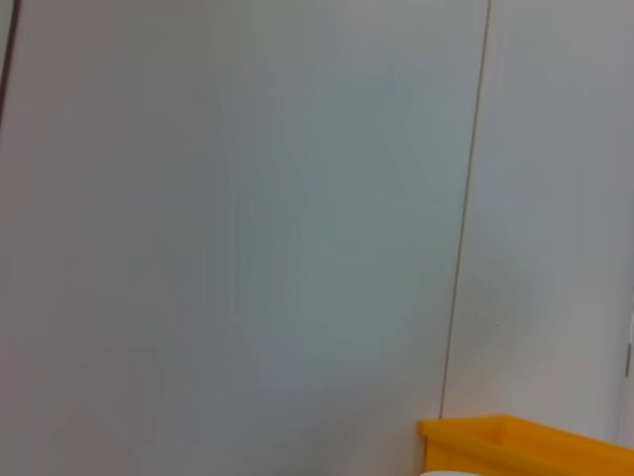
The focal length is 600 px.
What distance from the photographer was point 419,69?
51.8 centimetres

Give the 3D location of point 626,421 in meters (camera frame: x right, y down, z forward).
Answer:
(0.428, 0.246, 0.824)

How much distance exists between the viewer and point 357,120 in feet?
1.55

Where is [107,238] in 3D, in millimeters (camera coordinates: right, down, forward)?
(-117, -1, 351)

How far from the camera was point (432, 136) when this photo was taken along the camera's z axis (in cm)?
53.3

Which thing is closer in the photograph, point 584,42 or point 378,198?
point 378,198

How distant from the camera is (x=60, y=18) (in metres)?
0.33

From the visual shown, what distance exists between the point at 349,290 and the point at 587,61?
0.45 metres

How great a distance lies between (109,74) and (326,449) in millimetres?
310

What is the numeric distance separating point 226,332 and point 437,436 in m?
0.23

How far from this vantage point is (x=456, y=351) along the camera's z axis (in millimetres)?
573

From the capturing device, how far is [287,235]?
1.425ft

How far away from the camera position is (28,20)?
12.56 inches

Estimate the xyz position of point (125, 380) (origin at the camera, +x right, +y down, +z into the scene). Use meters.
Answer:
(-0.110, 0.084, 0.362)

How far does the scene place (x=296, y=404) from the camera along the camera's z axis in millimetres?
447

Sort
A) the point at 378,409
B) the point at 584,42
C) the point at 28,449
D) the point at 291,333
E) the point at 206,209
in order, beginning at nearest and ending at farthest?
the point at 28,449 < the point at 206,209 < the point at 291,333 < the point at 378,409 < the point at 584,42

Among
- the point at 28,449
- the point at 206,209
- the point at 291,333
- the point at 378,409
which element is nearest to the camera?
the point at 28,449

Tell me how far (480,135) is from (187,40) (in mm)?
314

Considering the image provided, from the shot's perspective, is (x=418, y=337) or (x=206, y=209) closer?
(x=206, y=209)

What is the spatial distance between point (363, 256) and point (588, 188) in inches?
15.29

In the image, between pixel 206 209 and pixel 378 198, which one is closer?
pixel 206 209

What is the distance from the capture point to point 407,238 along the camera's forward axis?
20.43 inches

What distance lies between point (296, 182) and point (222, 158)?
64 millimetres
